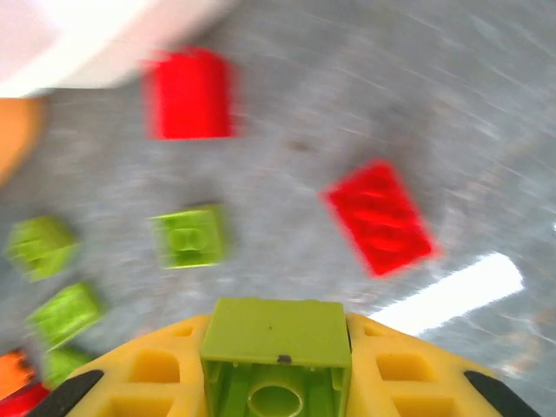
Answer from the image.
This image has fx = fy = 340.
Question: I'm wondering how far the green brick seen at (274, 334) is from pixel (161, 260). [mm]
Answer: Close to 171 millimeters.

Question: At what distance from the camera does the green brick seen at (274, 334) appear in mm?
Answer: I'd estimate 76 millimeters.

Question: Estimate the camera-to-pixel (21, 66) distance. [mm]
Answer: Around 172 millimeters.

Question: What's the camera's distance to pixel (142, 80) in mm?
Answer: I'd estimate 203 millimeters.

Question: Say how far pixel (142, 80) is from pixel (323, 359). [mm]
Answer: Just about 194 millimeters.

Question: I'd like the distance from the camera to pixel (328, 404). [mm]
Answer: Somewhere near 79 millimeters.

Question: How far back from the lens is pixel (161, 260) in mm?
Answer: About 228 millimeters from the camera.

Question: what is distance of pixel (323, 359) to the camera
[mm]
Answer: About 71 millimeters.

